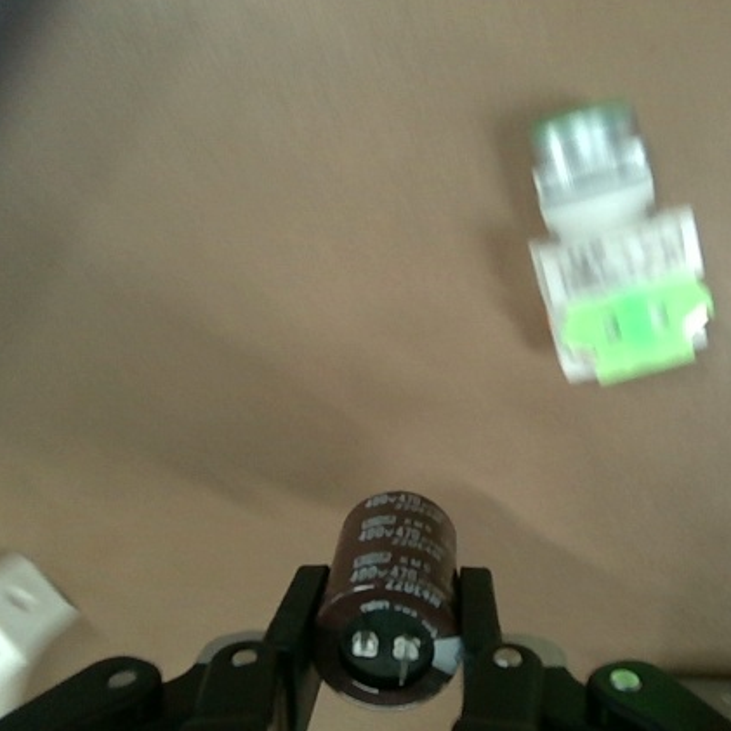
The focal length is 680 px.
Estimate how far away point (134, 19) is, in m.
0.175
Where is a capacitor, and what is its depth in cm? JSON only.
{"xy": [388, 629], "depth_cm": 13.4}
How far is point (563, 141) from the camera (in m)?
0.152
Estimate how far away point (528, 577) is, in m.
0.212
